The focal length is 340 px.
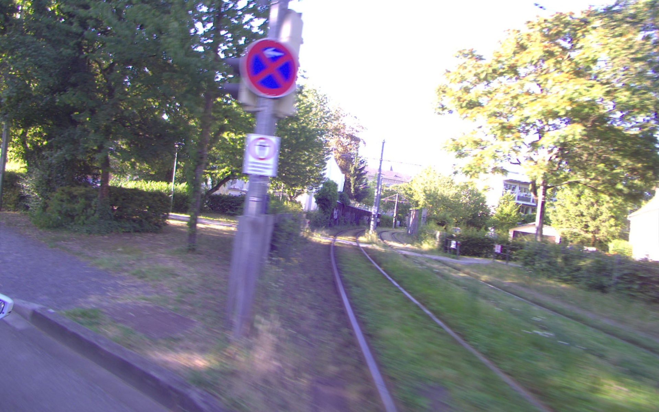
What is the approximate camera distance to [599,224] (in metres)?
35.6

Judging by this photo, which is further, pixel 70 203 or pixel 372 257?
pixel 372 257

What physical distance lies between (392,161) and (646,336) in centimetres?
1936

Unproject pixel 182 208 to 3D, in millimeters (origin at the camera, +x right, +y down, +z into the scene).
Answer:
(-11239, -504, 25547)

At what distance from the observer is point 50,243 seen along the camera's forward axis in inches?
282

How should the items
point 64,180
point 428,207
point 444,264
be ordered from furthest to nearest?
point 428,207, point 444,264, point 64,180

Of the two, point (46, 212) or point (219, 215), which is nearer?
point (46, 212)

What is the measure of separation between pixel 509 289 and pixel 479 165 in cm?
862

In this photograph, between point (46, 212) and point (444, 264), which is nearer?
point (46, 212)

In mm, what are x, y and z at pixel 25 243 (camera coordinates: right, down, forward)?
(-6425, 571, 7114)

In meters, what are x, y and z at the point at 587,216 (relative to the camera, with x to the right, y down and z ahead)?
(27.84, 0.17, 36.77)

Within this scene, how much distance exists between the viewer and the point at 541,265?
13653 millimetres

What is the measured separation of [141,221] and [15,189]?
15.6ft

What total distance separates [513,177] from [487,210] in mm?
20743

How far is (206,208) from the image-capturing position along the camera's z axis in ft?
93.7

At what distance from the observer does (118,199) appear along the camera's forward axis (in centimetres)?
1027

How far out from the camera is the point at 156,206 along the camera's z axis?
435 inches

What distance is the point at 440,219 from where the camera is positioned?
28.4 meters

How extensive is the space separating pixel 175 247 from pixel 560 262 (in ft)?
42.9

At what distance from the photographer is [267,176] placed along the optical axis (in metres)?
3.48

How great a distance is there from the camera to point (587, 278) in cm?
1098

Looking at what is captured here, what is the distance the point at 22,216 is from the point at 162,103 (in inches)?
211

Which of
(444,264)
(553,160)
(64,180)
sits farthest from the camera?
(553,160)
